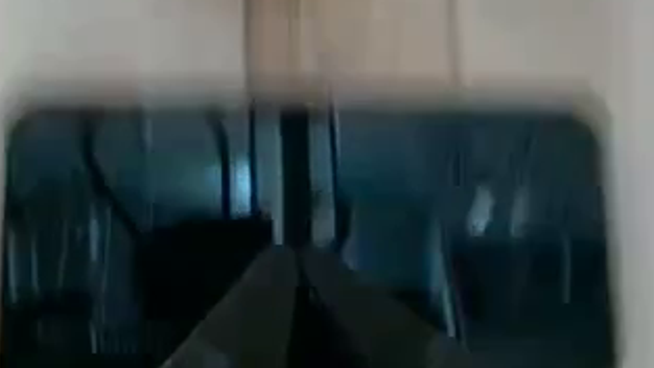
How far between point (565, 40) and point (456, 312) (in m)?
0.08

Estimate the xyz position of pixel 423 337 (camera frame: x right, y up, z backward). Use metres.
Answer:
(0.010, -0.016, -0.076)

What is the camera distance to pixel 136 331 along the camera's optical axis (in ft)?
0.54

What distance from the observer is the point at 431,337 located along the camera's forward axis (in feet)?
0.25

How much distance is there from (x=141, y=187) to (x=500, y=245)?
0.301 ft

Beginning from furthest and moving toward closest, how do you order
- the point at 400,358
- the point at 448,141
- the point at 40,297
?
1. the point at 448,141
2. the point at 40,297
3. the point at 400,358

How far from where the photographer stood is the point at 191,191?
167 millimetres

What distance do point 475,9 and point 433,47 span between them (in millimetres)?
16

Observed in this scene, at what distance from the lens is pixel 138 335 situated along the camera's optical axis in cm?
16.4

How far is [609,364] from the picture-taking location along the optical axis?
0.603 feet

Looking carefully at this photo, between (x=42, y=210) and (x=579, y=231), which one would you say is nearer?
(x=42, y=210)

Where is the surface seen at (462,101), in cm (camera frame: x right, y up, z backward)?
(3.4, 2.2, -18.2)

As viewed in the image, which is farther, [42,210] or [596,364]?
[596,364]

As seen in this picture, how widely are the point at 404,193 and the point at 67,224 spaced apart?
0.277ft

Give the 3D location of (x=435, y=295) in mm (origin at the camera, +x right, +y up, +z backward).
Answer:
(26, -28, -178)

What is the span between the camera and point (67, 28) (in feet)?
0.54

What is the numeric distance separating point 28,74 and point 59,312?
0.06 m

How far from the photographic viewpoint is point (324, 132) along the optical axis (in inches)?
6.89

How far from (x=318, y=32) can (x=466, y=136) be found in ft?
0.15

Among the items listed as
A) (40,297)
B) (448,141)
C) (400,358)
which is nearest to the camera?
(400,358)

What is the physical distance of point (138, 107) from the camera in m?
0.17

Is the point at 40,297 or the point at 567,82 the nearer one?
the point at 40,297

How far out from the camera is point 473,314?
180 millimetres
